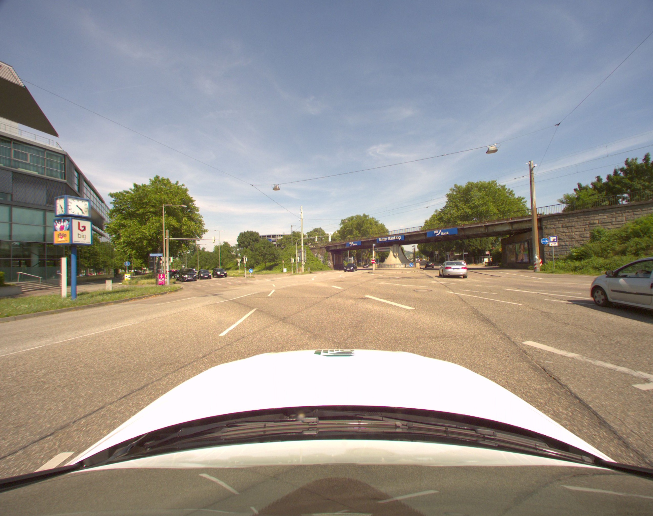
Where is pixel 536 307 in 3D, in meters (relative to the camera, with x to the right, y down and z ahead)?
(5.66, 1.37, 6.74)

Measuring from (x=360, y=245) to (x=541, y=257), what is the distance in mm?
31897

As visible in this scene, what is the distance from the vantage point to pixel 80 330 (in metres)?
6.27

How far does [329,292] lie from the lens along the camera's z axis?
36.0 feet

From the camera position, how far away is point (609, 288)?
267 inches

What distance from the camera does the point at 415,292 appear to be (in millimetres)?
9763

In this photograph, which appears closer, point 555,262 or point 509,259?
point 555,262

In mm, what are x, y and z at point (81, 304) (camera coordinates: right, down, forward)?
(-11441, 2162, 11213)

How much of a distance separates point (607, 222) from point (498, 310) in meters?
29.7

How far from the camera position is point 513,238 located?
3520 cm

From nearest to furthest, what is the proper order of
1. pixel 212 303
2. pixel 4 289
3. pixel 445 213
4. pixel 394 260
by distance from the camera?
1. pixel 212 303
2. pixel 4 289
3. pixel 394 260
4. pixel 445 213

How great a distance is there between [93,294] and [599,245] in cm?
3897

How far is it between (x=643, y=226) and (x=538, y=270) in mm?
7685

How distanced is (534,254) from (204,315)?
102 ft

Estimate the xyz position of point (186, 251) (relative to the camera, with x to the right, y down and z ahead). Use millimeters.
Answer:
(-38241, -1448, 64804)

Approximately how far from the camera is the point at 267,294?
440 inches

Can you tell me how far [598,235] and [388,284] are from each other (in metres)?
23.8

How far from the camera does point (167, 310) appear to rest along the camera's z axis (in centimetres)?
848

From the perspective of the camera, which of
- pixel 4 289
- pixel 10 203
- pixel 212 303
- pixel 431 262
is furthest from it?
pixel 431 262

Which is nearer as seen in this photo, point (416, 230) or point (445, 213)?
point (416, 230)

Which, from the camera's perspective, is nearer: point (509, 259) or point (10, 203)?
point (10, 203)

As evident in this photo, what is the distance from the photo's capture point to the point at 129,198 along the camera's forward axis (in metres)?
33.6

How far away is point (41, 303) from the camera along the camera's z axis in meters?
11.5
